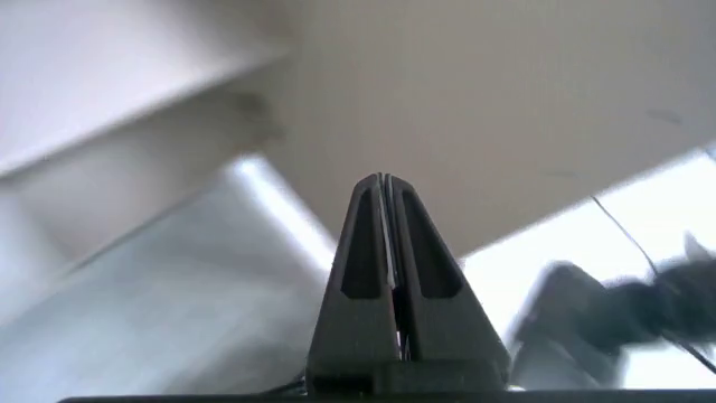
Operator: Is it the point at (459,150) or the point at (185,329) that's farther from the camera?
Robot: The point at (185,329).
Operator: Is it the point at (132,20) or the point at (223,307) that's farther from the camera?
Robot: The point at (223,307).
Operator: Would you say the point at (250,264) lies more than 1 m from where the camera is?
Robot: No.
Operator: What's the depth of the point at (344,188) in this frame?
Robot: 0.709 m.
